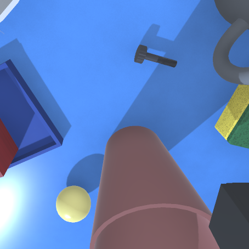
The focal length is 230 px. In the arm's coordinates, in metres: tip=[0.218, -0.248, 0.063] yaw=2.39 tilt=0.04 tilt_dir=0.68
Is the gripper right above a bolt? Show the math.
Bolt: at (152, 57)
Spot straight below the gripper: (100, 88)
Offset right in the picture ≈ 0.043 m
Offset up in the picture ≈ 0.030 m
Picture right, in the arm's axes = (cos(yaw), sin(yaw)) = (cos(2.39), sin(2.39)) = (-0.731, 0.683)
Picture up, in the arm's axes = (-sin(yaw), cos(yaw)) = (-0.683, -0.731)
Move = offset right × picture right + offset up × picture up = 0.043 × (-0.731, 0.683) + 0.030 × (-0.683, -0.731) = (-0.052, 0.007) m
Goal = tip + move = (0.218, -0.248) + (-0.052, 0.007) = (0.166, -0.241) m
Distance to move = √((-0.052)² + 0.007²) = 0.052 m
Lined up (within 0.02 m)? 0.052 ≥ 0.02, so no
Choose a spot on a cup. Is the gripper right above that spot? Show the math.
Cup: at (143, 186)
Spot straight below the gripper: (100, 88)
Offset right in the picture ≈ 0.026 m
Offset up in the picture ≈ -0.029 m
Picture right, in the arm's axes = (cos(yaw), sin(yaw)) = (cos(2.39), sin(2.39)) = (-0.731, 0.683)
Picture up, in the arm's axes = (-sin(yaw), cos(yaw)) = (-0.683, -0.731)
Move = offset right × picture right + offset up × picture up = 0.026 × (-0.731, 0.683) + (-0.029) × (-0.683, -0.731) = (0.001, 0.039) m
Goal = tip + move = (0.218, -0.248) + (0.001, 0.039) = (0.219, -0.209) m
Distance to move = √(0.001² + 0.039²) = 0.039 m
Lined up (within 0.02 m)? 0.039 ≥ 0.02, so no
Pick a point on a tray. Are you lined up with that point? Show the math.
Tray: at (0, 102)
Spot straight below the gripper: (100, 88)
Offset right in the picture ≈ -0.097 m
Offset up in the picture ≈ -0.011 m
Picture right, in the arm's axes = (cos(yaw), sin(yaw)) = (cos(2.39), sin(2.39)) = (-0.731, 0.683)
Picture up, in the arm's axes = (-sin(yaw), cos(yaw)) = (-0.683, -0.731)
Move = offset right × picture right + offset up × picture up = -0.097 × (-0.731, 0.683) + (-0.011) × (-0.683, -0.731) = (0.078, -0.058) m
Goal = tip + move = (0.218, -0.248) + (0.078, -0.058) = (0.296, -0.306) m
Distance to move = √(0.078² + (-0.058)²) = 0.097 m
Lined up (within 0.02 m)? 0.097 ≥ 0.02, so no
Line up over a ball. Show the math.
Ball: at (73, 203)
Spot straight below the gripper: (100, 88)
Offset right in the picture ≈ -0.030 m
Offset up in the picture ≈ -0.114 m
Picture right, in the arm's axes = (cos(yaw), sin(yaw)) = (cos(2.39), sin(2.39)) = (-0.731, 0.683)
Picture up, in the arm's axes = (-sin(yaw), cos(yaw)) = (-0.683, -0.731)
Move = offset right × picture right + offset up × picture up = -0.030 × (-0.731, 0.683) + (-0.114) × (-0.683, -0.731) = (0.100, 0.063) m
Goal = tip + move = (0.218, -0.248) + (0.100, 0.063) = (0.318, -0.185) m
Distance to move = √(0.100² + 0.063²) = 0.118 m
Lined up before moving (within 0.02 m)? 0.118 ≥ 0.02, so no
